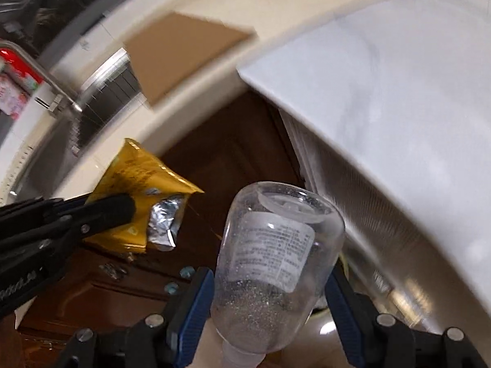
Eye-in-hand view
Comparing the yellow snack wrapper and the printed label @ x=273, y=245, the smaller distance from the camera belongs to the printed label.
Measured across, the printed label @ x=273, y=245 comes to 2.8 cm.
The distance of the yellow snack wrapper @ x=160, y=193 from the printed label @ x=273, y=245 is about 8.9 cm.
